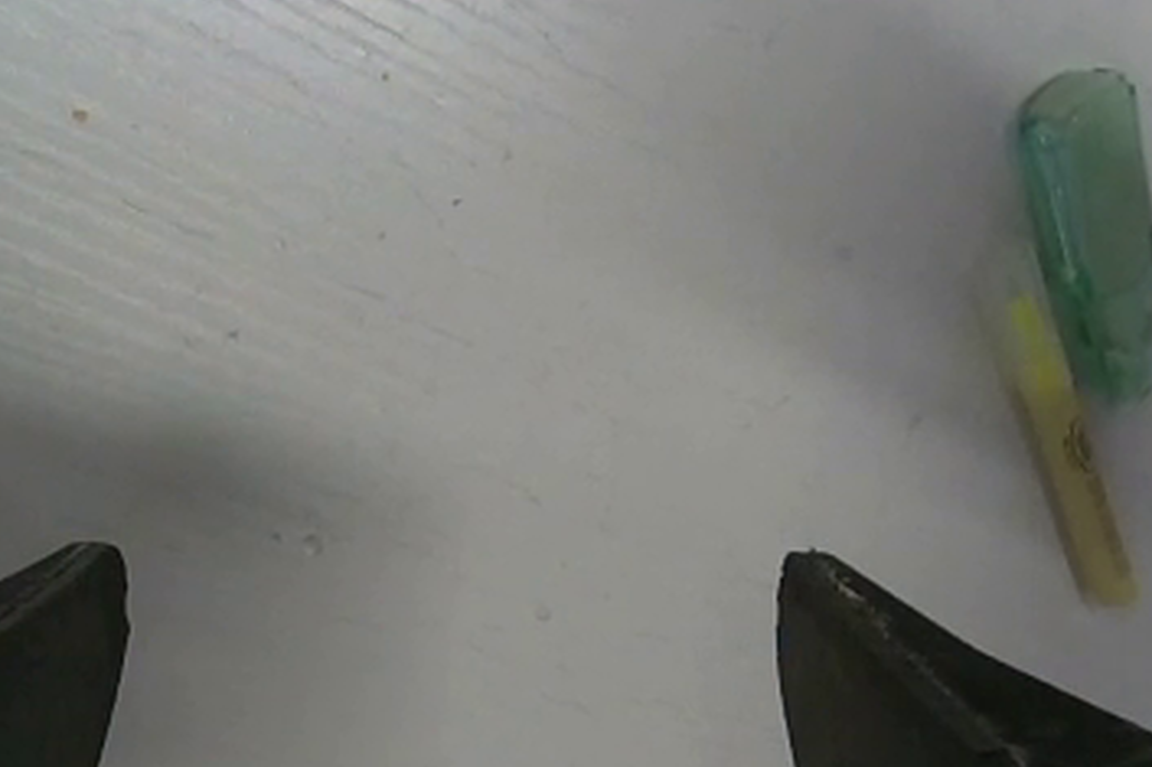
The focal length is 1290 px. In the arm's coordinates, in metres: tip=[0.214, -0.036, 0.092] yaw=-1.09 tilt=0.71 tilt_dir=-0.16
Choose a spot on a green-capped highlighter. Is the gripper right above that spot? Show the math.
Green-capped highlighter: pixel (1078, 128)
Where the gripper would land: (241, 388)
Gap right in the picture ≈ 0.177 m
Gap up in the picture ≈ 0.037 m
Picture right, in the arm's axes = (cos(yaw), sin(yaw)) = (cos(-1.09), sin(-1.09)) = (0.462, -0.887)
Picture up, in the arm's axes = (-sin(yaw), cos(yaw)) = (0.887, 0.462)
Move = gap right × picture right + gap up × picture up = 0.177 × (0.462, -0.887) + 0.037 × (0.887, 0.462) = (0.115, -0.140) m
New position = tip + move = (0.214, -0.036) + (0.115, -0.140) = (0.329, -0.176) m
Distance to move = √(0.115² + (-0.140)²) = 0.181 m
Lined up (within 0.02 m)? 0.181 ≥ 0.02, so no
